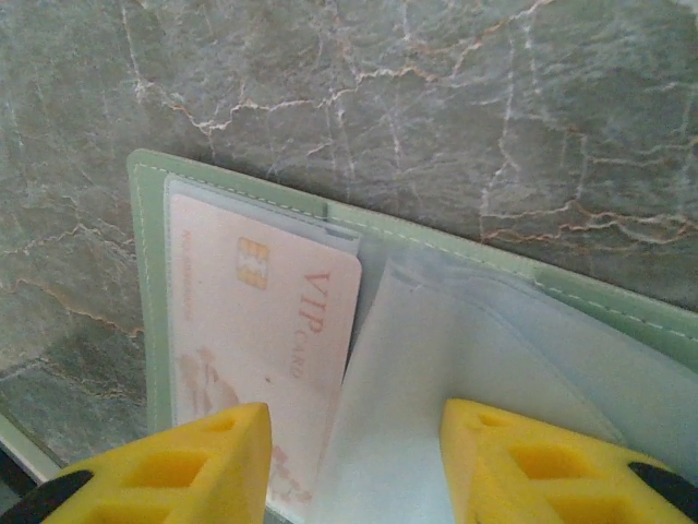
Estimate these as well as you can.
Input: To put the holder near (147, 273) dead centre, is aiming the camera a bit more to the left the correct fix?
Output: yes
Input: Would swinging the camera left bring the holder near (147, 273) closer to the middle of the image?
Output: yes
